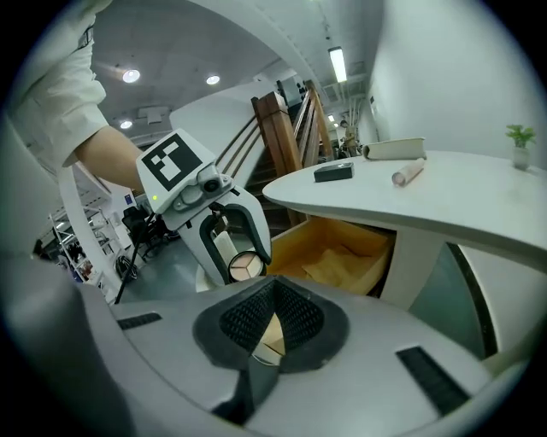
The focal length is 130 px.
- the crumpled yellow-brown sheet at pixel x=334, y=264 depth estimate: 306 millimetres
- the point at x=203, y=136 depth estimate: 1787 millimetres
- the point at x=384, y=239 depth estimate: 222 millimetres
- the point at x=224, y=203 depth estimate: 169 millimetres
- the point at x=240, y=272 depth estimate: 151 millimetres
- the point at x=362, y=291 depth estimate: 188 millimetres
